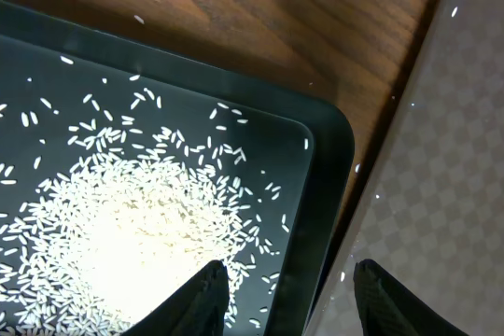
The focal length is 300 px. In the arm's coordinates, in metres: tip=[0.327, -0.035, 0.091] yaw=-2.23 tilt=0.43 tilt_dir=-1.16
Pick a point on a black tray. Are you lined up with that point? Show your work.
Black tray: pixel (324, 234)
Where the gripper would land: (254, 210)
Offset right in the picture ≈ 0.039 m
Offset up in the picture ≈ -0.011 m
Picture right, in the arm's axes = (cos(yaw), sin(yaw)) = (cos(-2.23), sin(-2.23)) = (-0.612, -0.790)
Picture up, in the arm's axes = (-sin(yaw), cos(yaw)) = (0.790, -0.612)
Move = offset right × picture right + offset up × picture up = 0.039 × (-0.612, -0.790) + (-0.011) × (0.790, -0.612) = (-0.033, -0.024) m
Goal = tip + move = (0.327, -0.035) + (-0.033, -0.024) = (0.294, -0.059) m
Length of the move = √((-0.033)² + (-0.024)²) = 0.041 m
Lined up (within 0.02 m)? 0.041 ≥ 0.02, so no
